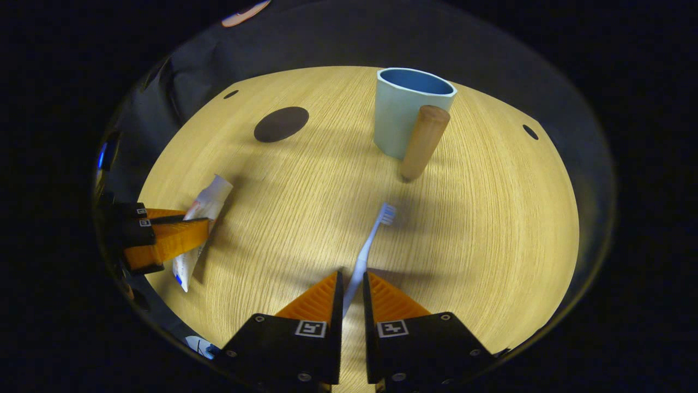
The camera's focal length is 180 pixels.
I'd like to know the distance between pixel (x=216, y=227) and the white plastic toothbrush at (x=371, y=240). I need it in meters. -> Roughly 0.178 meters.
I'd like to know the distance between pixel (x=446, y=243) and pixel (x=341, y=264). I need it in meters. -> Roughly 0.100 meters.
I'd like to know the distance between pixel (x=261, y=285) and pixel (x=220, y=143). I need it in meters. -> Roughly 0.258 meters.
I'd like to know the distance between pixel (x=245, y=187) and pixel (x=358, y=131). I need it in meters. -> Roughly 0.158 meters.
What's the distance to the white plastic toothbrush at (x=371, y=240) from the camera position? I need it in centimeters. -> Roughly 14.8 centimeters.
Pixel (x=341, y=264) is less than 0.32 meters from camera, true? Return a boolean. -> True
